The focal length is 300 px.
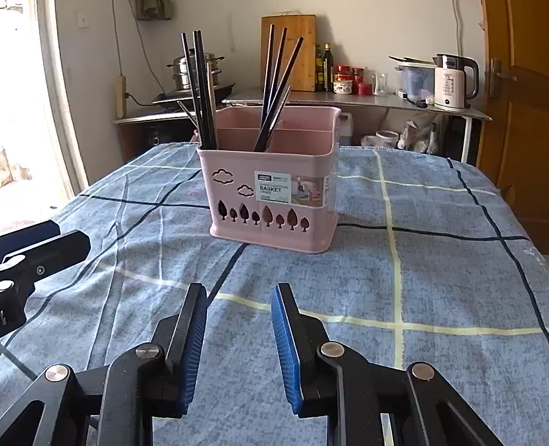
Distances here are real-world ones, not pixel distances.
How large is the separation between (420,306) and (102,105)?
62.84 inches

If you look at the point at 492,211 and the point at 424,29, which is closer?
the point at 492,211

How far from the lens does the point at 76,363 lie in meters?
0.190

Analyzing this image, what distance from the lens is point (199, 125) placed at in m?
0.315

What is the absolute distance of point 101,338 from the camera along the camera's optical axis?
21.9 centimetres

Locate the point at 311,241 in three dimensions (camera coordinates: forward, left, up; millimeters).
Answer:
(323, -40, -20)

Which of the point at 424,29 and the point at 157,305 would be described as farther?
the point at 424,29

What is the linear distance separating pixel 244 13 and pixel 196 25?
310 mm

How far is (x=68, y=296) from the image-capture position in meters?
0.256

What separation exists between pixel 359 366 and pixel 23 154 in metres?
3.777

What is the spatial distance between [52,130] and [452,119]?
6.707 ft

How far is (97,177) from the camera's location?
136.3 cm

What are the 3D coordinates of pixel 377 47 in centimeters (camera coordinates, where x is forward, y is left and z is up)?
(134.9, -58.0, 92.0)

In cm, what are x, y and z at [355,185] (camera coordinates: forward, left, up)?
(46.5, -12.8, 5.8)

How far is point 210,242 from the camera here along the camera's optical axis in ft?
1.127

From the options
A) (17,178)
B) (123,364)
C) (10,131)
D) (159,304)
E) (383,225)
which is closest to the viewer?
(123,364)

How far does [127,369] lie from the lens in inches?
2.57

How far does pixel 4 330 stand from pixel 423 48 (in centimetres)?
179.6

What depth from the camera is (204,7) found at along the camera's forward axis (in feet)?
4.663

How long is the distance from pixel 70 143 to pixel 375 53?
1642mm

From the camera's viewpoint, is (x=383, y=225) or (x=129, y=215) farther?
(x=129, y=215)

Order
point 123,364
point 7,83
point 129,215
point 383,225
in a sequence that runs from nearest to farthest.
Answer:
point 123,364, point 383,225, point 129,215, point 7,83

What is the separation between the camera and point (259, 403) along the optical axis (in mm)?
179
